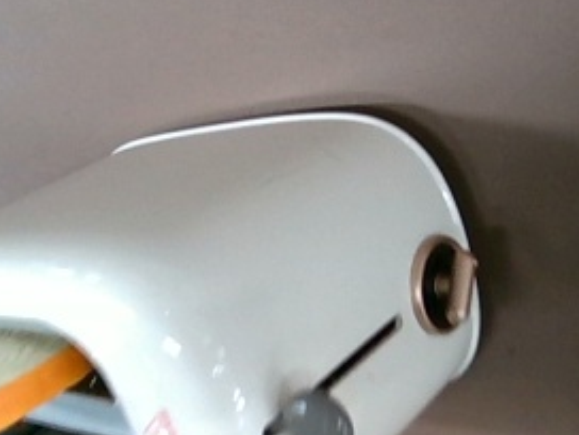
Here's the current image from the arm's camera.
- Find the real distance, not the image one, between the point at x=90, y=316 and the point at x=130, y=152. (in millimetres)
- Approximately 177 mm.
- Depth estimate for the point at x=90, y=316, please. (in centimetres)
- Depth: 26.1 cm.
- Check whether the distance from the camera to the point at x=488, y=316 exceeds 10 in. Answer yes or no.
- Yes
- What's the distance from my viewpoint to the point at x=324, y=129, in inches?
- Roughly 13.4 in.
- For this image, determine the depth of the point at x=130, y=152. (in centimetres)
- About 42.5 cm.
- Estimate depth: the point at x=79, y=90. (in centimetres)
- Looks like 48.3 cm.
